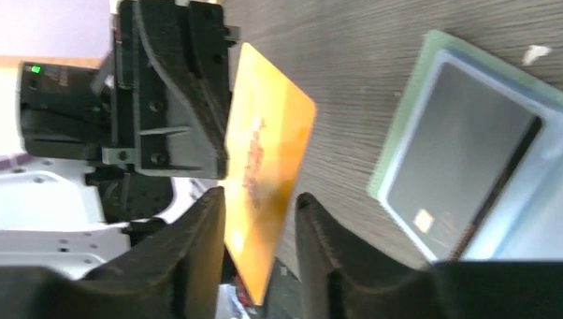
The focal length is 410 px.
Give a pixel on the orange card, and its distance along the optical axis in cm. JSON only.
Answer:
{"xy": [268, 157], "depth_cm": 13.6}

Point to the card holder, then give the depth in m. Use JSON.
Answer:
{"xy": [399, 129], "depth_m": 0.229}

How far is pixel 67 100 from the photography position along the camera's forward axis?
272 mm

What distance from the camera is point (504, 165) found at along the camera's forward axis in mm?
163

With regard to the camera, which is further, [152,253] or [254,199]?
[254,199]

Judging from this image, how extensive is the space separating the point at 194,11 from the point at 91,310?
8.68 inches

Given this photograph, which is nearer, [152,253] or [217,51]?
[152,253]

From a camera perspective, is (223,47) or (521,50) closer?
(521,50)

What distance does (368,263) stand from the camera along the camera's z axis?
0.08 metres

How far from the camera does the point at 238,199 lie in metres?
0.16

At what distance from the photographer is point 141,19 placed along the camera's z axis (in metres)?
0.21

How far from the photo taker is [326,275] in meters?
0.07

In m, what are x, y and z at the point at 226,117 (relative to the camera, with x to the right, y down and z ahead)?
(-0.025, -0.019, 0.185)

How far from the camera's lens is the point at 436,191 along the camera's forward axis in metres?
0.20

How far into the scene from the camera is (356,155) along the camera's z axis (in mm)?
279

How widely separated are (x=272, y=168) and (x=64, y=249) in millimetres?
358

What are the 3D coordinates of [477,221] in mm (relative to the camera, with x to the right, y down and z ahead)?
(84, 27, 177)

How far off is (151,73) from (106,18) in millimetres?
533

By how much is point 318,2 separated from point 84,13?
0.51 m
